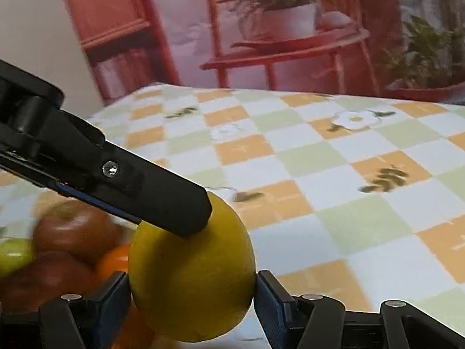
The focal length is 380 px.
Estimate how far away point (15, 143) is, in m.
0.087
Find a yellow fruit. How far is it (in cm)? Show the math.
Pixel: (194, 286)
Edges: (133, 299), (252, 248)
Span in pixels = √((252 - 133)² + (299 - 248)²) = 129 px
Real span ≈ 4.6 cm
Distance from the camera = focal length × real span / span in pixels = 380 × 4.6 / 129 = 13.6 cm
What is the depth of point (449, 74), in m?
0.922
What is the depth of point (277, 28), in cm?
87.8
